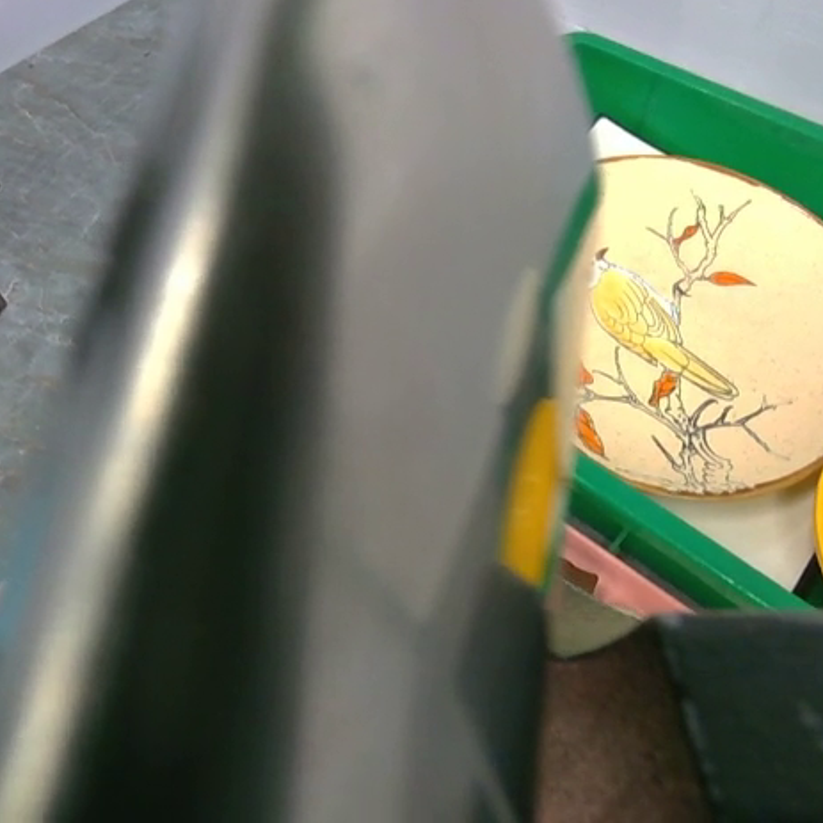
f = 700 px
### Is the bird plate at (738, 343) on the left or right of the gripper as seen in the photo?
right

### tcp to the bird plate along the approach axis, how far
Give it in inches.
6.1 in

